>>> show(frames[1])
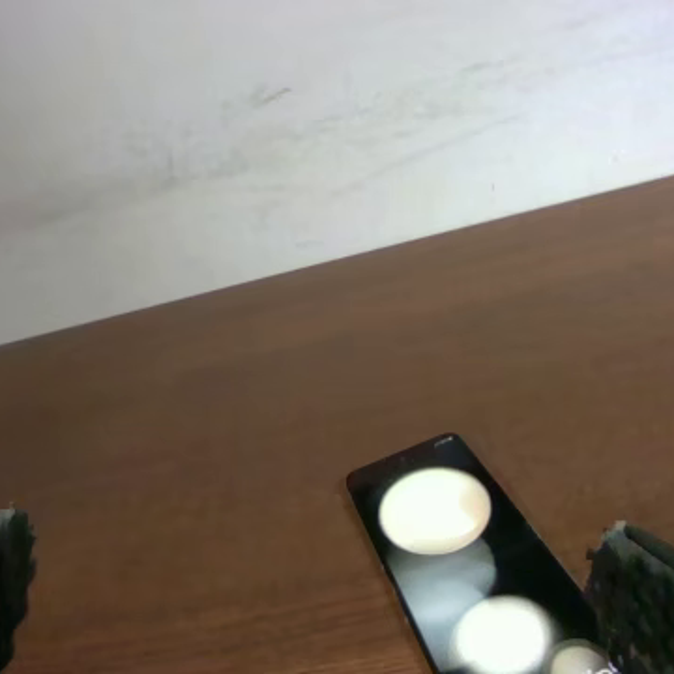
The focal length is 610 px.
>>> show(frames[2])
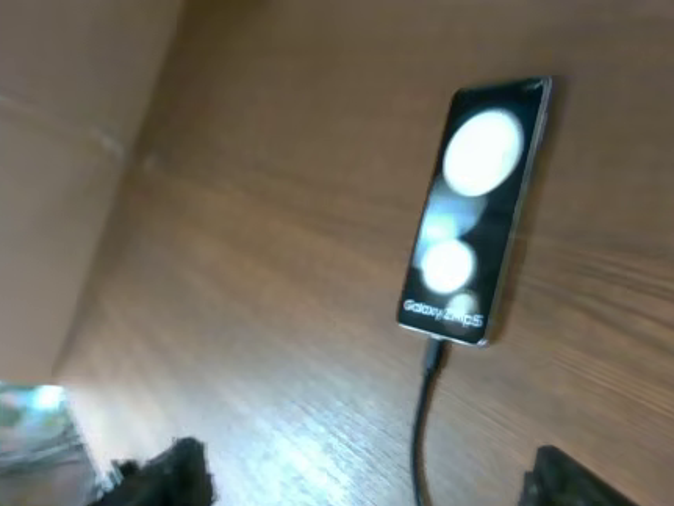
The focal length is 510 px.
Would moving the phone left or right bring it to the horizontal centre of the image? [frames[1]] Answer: left
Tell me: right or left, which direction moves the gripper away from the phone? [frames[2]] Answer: left
